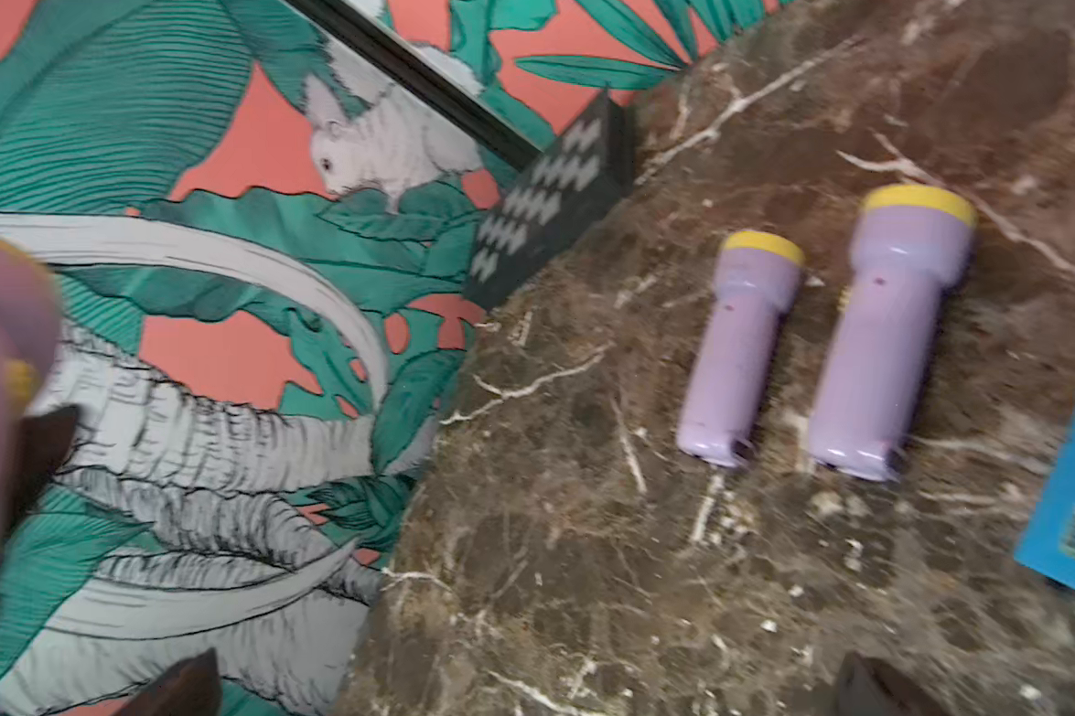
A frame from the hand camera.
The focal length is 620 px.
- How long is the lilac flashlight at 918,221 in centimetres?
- 12.1 centimeters.
